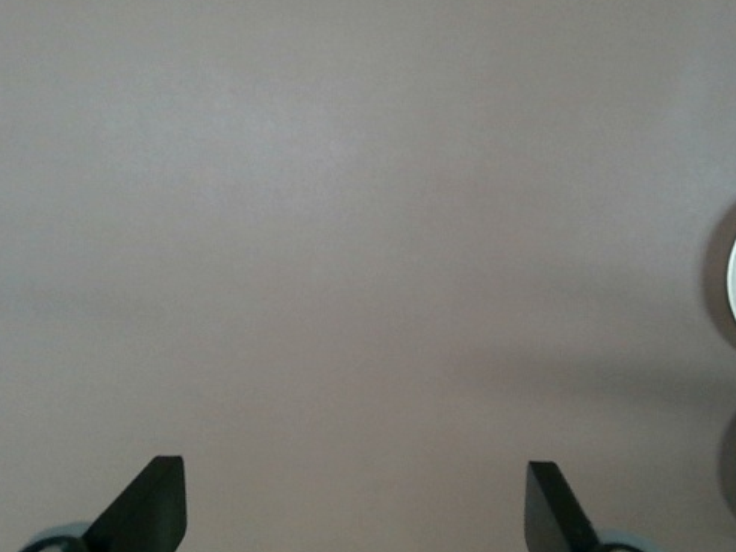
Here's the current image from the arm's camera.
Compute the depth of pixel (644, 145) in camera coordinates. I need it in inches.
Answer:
22.1 inches.
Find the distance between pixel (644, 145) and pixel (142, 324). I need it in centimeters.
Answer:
roughly 55.5 centimeters
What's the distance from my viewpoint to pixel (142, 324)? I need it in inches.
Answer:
The camera is 25.1 inches from pixel (142, 324).
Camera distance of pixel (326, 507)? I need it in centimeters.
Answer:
About 63.8 centimeters.
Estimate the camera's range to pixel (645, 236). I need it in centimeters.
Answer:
57.0 centimeters from the camera.
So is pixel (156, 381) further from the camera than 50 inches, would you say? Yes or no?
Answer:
no
